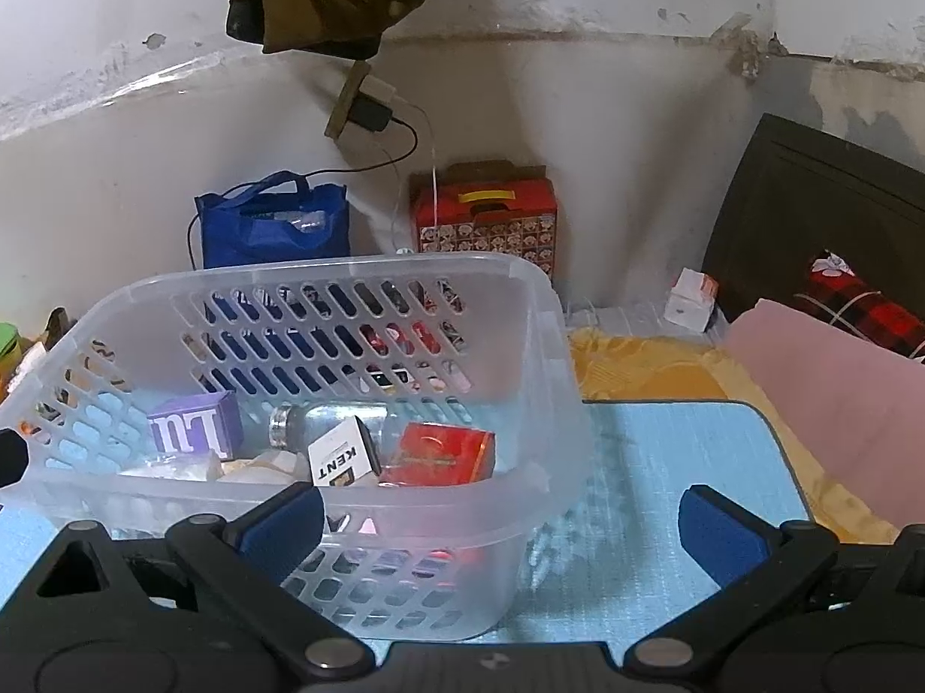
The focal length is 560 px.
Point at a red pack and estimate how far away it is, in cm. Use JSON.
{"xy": [446, 452], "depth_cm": 27.5}
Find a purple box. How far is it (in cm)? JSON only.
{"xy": [194, 429], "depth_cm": 31.0}
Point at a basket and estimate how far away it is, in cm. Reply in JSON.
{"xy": [300, 335], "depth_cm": 32.8}
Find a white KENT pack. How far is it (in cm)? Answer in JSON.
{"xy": [341, 459], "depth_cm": 28.3}
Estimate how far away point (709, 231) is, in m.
1.174
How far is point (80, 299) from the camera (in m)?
0.819
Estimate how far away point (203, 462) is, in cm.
28.5
